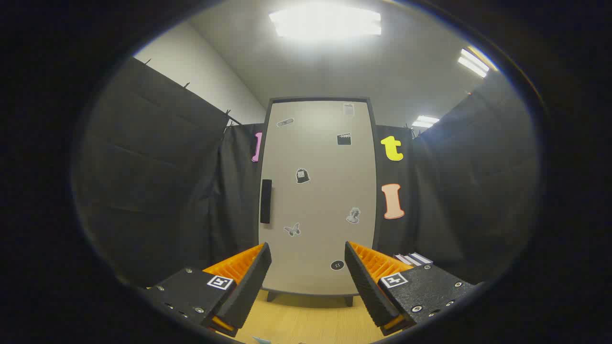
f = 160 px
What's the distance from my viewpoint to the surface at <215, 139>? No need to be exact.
117 centimetres from the camera.
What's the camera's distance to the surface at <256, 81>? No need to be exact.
That's 181 centimetres.
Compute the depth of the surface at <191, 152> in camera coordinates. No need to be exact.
Looks like 90 centimetres.
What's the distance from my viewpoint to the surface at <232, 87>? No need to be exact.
154 centimetres.
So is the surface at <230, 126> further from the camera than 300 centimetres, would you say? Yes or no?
No.
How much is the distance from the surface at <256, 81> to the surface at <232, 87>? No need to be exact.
roughly 45 centimetres
